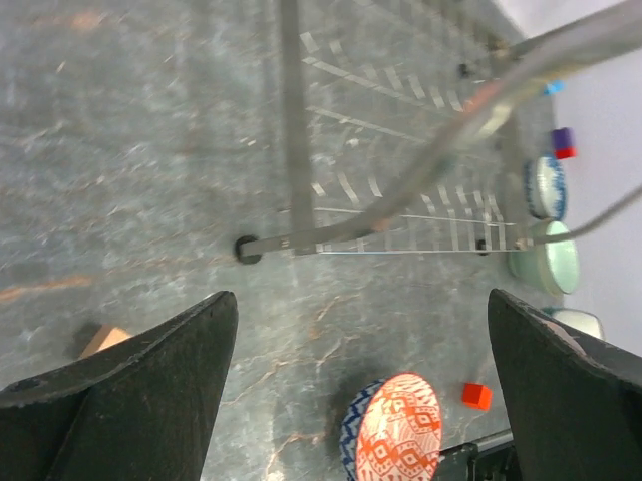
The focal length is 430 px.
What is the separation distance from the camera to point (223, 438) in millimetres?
327

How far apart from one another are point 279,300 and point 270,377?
2.47 inches

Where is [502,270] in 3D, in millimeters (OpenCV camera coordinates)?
(276, 45, 636)

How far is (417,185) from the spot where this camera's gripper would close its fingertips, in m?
0.09

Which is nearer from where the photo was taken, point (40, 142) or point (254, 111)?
point (40, 142)

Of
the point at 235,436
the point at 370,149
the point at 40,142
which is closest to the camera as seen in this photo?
the point at 40,142

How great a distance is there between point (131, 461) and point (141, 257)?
0.773 feet

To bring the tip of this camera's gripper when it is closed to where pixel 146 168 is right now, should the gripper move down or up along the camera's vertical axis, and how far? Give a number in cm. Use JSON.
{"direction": "up", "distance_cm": 6.8}

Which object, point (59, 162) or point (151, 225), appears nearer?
point (59, 162)

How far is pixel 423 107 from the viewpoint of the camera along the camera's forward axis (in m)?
0.54

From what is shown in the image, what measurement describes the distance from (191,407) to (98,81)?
0.26 meters

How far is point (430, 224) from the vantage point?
52.3 centimetres

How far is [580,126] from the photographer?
2.762 feet

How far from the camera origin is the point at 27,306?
261 millimetres

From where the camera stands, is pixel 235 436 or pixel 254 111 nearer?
pixel 235 436

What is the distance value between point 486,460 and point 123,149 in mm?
547

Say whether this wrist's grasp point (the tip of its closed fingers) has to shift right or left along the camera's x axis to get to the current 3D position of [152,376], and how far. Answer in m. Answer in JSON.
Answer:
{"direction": "left", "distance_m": 0.048}

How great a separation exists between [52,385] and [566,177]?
0.96 m

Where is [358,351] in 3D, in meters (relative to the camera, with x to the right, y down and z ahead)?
(0.038, 0.109, 0.424)

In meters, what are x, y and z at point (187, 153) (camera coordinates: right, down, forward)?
(-0.097, -0.064, 0.330)

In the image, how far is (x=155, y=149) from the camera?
1.037 ft

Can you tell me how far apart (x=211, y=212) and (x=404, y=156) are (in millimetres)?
257

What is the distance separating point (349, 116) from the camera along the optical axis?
44.7 cm

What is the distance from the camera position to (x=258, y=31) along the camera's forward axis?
15.05 inches

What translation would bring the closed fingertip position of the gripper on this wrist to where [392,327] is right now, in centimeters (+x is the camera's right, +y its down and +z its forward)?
(6.4, 7.4, 31.2)

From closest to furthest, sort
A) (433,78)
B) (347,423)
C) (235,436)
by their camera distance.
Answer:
(235,436) < (347,423) < (433,78)

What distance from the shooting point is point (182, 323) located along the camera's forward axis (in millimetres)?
111
